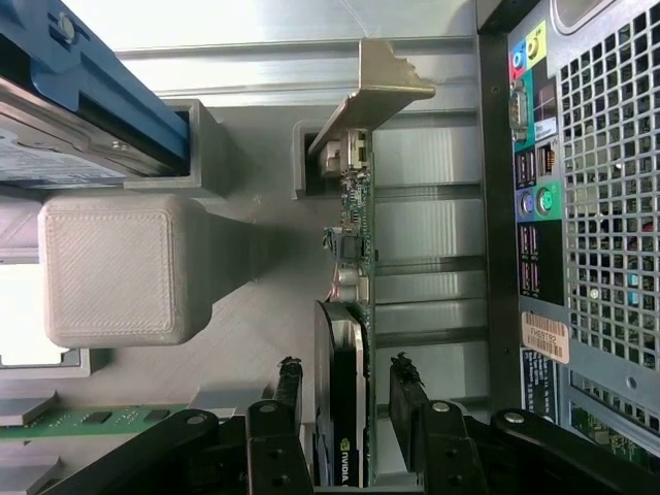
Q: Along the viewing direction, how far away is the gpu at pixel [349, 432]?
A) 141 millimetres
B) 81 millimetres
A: A) 141 millimetres
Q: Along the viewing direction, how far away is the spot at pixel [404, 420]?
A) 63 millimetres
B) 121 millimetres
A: B) 121 millimetres
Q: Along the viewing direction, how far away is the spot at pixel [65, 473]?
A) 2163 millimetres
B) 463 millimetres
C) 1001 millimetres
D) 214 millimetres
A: D) 214 millimetres
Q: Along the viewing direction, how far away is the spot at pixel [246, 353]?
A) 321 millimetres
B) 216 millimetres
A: B) 216 millimetres
